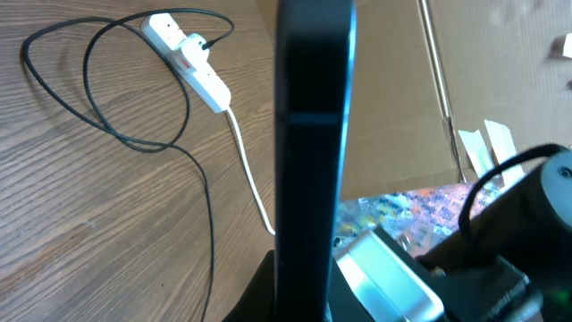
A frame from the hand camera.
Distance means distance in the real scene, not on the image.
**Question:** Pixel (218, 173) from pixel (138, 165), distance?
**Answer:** About 17 centimeters.

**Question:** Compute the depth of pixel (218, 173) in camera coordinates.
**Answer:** It's 57 centimeters away.

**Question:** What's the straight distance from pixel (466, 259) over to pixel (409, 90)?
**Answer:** ~77 centimeters

